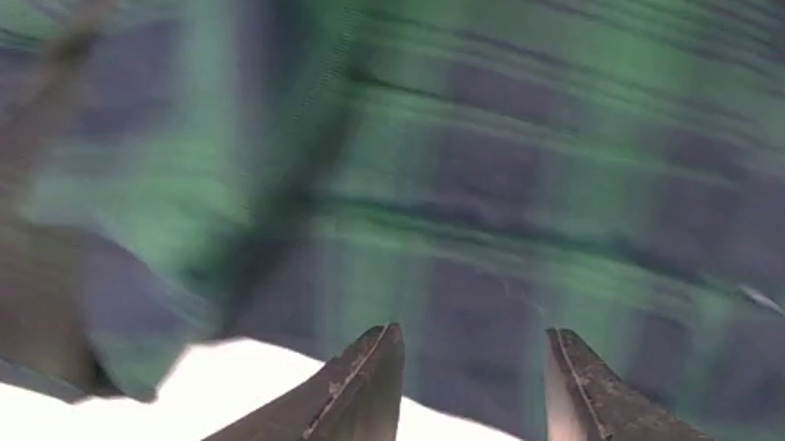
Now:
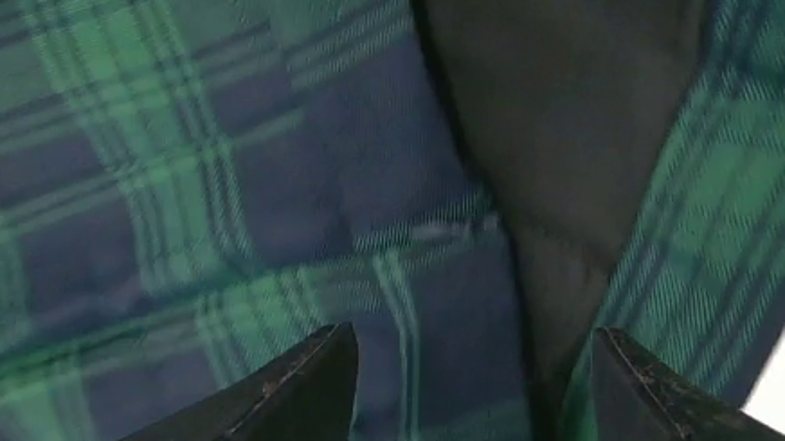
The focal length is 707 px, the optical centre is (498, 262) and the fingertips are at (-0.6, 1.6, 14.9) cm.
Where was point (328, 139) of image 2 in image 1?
[741, 209]
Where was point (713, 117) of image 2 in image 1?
out of view
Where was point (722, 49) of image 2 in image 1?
out of view
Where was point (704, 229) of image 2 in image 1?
out of view
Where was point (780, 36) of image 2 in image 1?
out of view
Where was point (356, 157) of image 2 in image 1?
[749, 230]
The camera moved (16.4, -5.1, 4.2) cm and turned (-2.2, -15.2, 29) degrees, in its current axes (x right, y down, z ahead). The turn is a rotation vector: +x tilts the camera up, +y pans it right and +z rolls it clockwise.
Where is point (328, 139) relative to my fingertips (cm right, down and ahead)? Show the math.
In image 1: (741, 209)
Lens distortion: small
Without the rotation = (741, 209) rotated by (2.2, 15.2, -29) degrees = (896, -4)
Parallax in x = 896 - 328 = 568 px
Pixels from centre = 896 - 498 = 398 px
Depth = (focal length * move right - pixels from centre * move ahead) / parallax = (707 * 16.4 - 398 * 4.2) / 568 = (11594.8 - 1671.6) / 568 = 9923.2 / 568 = 17.5 cm
Right of the camera = (x - centre x) * depth / focal length = (328 - 498) * 17.5 / 707 = -4.2 cm
Down from the camera = (y - centre y) * depth / focal length = (139 - 262) * 17.5 / 707 = -3.0 cm
Offset = (right, down, depth) - fingertips = (-4.2, -3.0, 17.5) - (-0.6, 1.6, 14.9) = (-3.6, -4.6, 2.6) cm
Would the fingertips close on that exact spot? no
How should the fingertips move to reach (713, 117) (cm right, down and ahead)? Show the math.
In image 1: out of view, so can't triangulate
Estimated depth ≈ 15.8 cm
Right of the camera = (x - centre x) * depth / focal length = (713 - 498) * 15.8 / 707 = 4.8 cm
Down from the camera = (y - centre y) * depth / focal length = (117 - 262) * 15.8 / 707 = -3.2 cm
Offset = (right, down, depth) - fingertips = (4.8, -3.2, 15.8) - (-0.6, 1.6, 14.9) = (5.4, -4.8, 0.9) cm
Would the fingertips close on that exact spot? no
